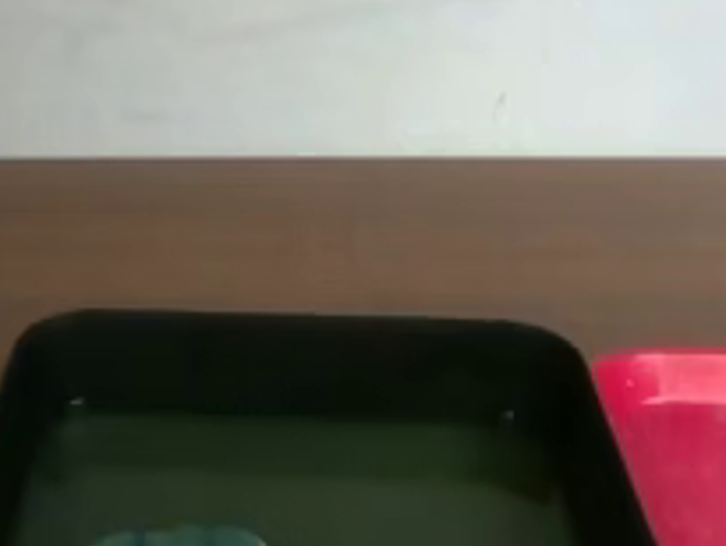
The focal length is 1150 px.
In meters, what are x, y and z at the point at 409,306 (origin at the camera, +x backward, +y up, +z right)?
(-0.493, -0.014, 0.018)

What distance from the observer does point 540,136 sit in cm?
64.2

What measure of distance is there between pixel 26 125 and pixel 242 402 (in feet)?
0.909

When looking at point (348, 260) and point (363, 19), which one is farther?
point (363, 19)

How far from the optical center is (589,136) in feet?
2.116

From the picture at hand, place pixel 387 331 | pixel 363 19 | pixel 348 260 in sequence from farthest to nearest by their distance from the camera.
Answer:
1. pixel 363 19
2. pixel 348 260
3. pixel 387 331

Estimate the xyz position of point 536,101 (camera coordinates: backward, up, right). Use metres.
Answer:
(-0.632, 0.091, 0.089)

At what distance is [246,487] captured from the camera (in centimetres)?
37.4

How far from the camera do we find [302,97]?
24.35 inches

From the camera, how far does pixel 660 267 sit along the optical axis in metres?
0.536

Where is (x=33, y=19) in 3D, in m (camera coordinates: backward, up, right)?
(-0.583, 0.132, -0.171)

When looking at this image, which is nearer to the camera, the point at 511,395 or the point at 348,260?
the point at 511,395

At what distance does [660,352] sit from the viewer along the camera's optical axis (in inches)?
17.25

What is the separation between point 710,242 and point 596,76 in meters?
0.119

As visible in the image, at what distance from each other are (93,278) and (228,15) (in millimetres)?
173

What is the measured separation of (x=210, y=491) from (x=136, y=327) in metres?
0.063

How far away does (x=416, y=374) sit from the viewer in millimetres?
404

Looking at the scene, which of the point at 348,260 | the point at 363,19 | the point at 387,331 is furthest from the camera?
the point at 363,19

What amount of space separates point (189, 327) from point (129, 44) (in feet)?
0.826

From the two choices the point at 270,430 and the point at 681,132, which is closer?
the point at 270,430

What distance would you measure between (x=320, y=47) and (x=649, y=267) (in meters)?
0.202

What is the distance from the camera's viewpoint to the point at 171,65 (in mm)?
602

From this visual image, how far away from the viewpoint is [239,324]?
394 millimetres
